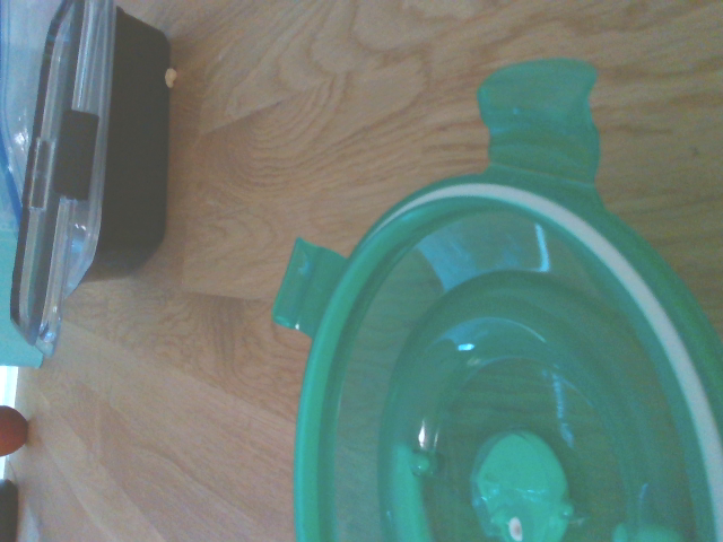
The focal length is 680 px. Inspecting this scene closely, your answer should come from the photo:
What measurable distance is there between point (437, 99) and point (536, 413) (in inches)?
4.44

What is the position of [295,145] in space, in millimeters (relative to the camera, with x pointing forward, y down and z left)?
(329, -58, 33)

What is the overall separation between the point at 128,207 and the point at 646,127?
0.38 m

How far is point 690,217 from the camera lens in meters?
0.15

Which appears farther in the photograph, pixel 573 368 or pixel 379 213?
pixel 379 213

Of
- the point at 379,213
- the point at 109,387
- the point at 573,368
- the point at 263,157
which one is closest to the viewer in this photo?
the point at 573,368

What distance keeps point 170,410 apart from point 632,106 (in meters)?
0.36

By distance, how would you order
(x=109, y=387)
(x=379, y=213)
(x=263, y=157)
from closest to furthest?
(x=379, y=213), (x=263, y=157), (x=109, y=387)

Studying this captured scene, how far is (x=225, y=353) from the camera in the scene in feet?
1.22

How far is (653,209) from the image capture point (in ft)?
0.53

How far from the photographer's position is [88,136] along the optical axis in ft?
1.49

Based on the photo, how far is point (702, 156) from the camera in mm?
153

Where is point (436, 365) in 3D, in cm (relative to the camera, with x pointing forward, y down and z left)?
(21.6, 3.2, -2.3)

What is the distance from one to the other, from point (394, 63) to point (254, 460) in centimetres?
19.2

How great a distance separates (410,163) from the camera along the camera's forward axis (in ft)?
0.81

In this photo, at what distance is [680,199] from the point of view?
15.6cm

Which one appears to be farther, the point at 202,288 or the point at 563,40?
the point at 202,288

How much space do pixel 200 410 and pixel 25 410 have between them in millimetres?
707

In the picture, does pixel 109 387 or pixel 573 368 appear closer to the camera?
pixel 573 368

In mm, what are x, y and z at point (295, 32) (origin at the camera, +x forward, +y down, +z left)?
(342, -116, 34)

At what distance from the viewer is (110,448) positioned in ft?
1.83

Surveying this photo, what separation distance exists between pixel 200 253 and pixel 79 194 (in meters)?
0.10

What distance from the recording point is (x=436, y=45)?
24.1cm
